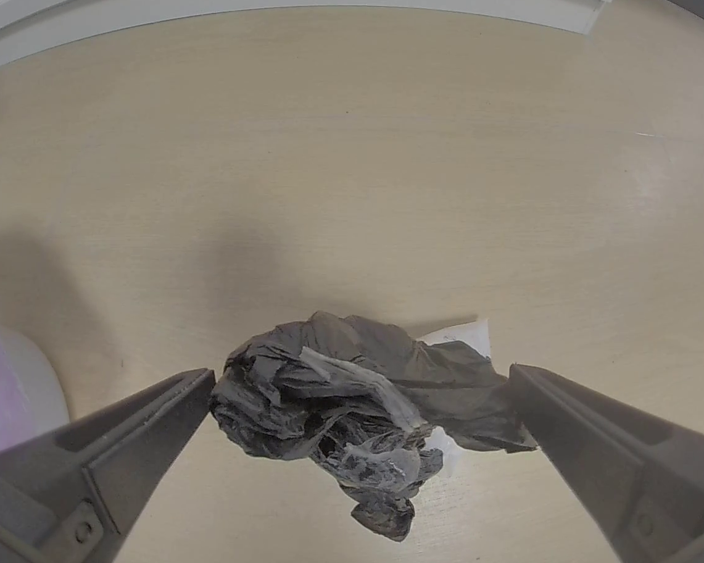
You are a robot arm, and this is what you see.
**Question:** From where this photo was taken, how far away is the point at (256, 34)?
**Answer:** 35.9 centimeters.

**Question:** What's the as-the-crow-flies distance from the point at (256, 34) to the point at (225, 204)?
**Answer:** 28.8 centimeters.

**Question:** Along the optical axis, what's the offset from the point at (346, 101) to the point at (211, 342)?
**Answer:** -7.4 centimeters.

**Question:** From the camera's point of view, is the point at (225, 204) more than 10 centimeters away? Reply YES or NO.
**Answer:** YES.

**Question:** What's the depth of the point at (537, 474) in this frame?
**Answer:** 22.2 centimeters.

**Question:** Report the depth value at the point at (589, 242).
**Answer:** 27.7 centimeters.

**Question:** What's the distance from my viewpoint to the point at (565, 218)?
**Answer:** 28.4 centimeters.

